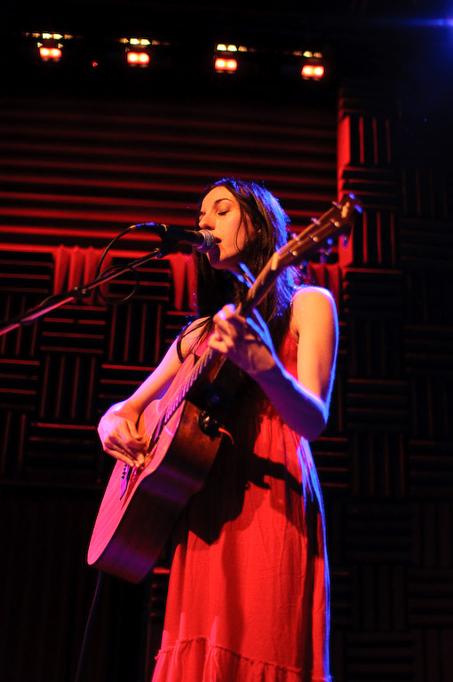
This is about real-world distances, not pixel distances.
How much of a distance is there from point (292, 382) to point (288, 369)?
40 centimetres

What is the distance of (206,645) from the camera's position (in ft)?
4.91

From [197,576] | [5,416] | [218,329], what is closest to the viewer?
[218,329]

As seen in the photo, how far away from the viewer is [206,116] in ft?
14.3

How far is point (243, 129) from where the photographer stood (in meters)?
4.34

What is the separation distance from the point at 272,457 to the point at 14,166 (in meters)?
3.50

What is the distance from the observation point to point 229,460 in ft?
5.47

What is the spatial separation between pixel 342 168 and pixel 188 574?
10.7 feet

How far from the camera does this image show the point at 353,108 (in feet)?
13.5

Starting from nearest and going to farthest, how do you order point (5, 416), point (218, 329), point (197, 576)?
point (218, 329) → point (197, 576) → point (5, 416)

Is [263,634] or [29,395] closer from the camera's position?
[263,634]

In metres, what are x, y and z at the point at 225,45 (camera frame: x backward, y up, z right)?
(-4.04, 2.10, -0.01)

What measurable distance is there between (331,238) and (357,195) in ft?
9.09

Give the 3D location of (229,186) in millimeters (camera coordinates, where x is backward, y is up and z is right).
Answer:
(-2158, 590, 12)

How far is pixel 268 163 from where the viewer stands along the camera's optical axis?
14.1 ft

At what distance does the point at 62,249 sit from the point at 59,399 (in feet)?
3.32

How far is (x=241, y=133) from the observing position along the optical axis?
14.3ft

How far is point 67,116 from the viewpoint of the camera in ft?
14.1

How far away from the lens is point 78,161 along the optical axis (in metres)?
4.24

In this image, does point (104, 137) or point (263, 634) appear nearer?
point (263, 634)

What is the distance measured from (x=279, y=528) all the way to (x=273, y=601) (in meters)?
0.18

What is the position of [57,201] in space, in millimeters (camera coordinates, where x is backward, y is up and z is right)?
(-4152, 1025, -1240)
